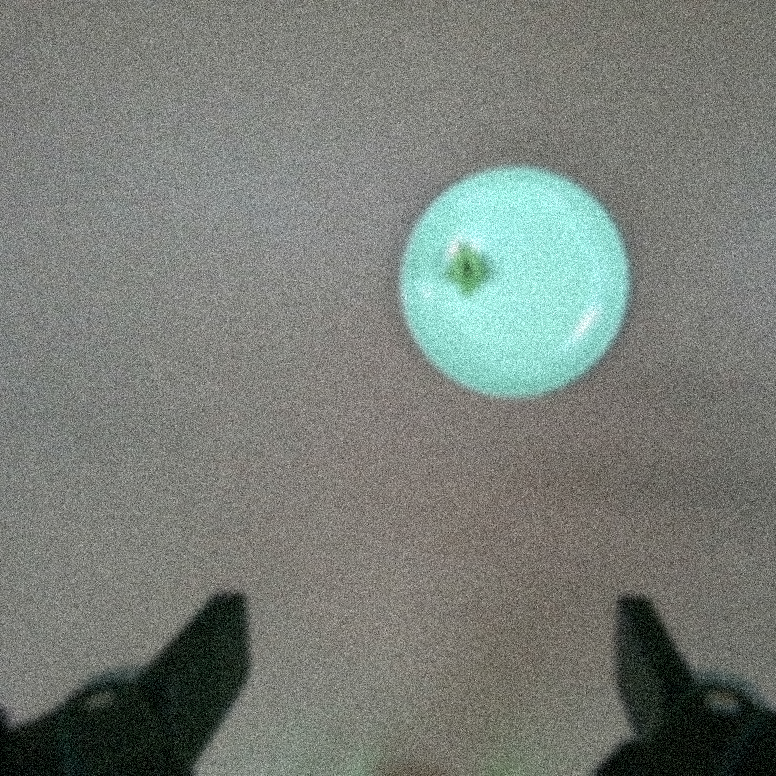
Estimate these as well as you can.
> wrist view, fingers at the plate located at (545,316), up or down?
up
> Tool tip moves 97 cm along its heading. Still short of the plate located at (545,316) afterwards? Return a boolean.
false
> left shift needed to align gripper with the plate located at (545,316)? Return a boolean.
false
